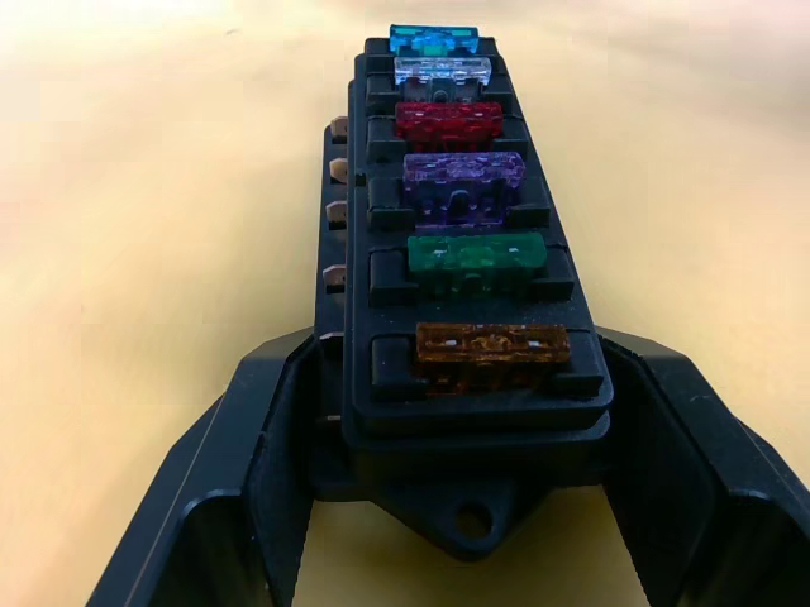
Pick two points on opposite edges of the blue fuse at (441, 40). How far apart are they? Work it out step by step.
Physical span: about 2.2 cm
Opposite edges: (390, 39), (477, 42)
Span in pixels = sqrt((477 - 390)^2 + (42 - 39)^2) = 87 px
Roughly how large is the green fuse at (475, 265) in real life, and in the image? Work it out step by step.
Physical span: about 2.1 cm
Opposite edges: (409, 268), (545, 263)
Span in pixels = sqrt((545 - 409)^2 + (268 - 263)^2) = 136 px
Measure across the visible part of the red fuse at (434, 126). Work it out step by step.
Physical span: about 2.2 cm
Opposite edges: (396, 126), (500, 128)
Span in pixels = sqrt((500 - 396)^2 + (128 - 126)^2) = 104 px
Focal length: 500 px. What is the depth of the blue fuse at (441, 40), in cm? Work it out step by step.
Depth = focal length * physical span / span in pixels = 500 * 2.2 / 87 = 12.6 cm
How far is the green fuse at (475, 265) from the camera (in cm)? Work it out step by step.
Depth = focal length * physical span / span in pixels = 500 * 2.1 / 136 = 7.7 cm
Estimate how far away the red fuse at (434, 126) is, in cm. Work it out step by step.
Depth = focal length * physical span / span in pixels = 500 * 2.2 / 104 = 10.6 cm
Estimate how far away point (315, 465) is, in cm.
7.8
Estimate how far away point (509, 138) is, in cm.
10.6
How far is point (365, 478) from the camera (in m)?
0.074
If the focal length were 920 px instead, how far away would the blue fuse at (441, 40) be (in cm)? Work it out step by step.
Depth = focal length * physical span / span in pixels = 920 * 2.2 / 87 = 23.3 cm
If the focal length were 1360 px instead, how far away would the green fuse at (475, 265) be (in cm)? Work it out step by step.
Depth = focal length * physical span / span in pixels = 1360 * 2.1 / 136 = 21.0 cm
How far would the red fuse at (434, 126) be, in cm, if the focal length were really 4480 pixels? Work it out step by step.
Depth = focal length * physical span / span in pixels = 4480 * 2.2 / 104 = 94.8 cm
